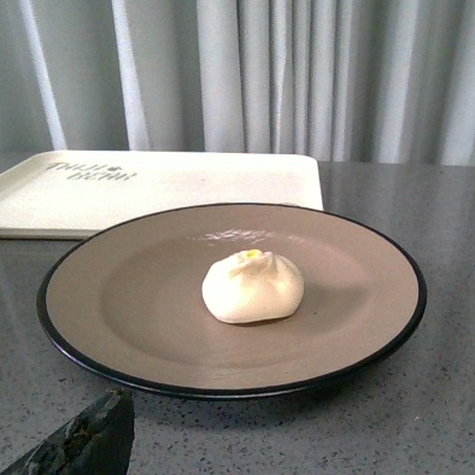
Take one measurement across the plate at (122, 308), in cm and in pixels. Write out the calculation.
Physical size ≈ 21.0 cm
Edge pixels: (37, 301), (424, 301)
Size in pixels = 424 − 37 = 387 px
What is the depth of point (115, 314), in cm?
28.1
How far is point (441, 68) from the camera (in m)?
0.65
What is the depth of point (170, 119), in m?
0.69
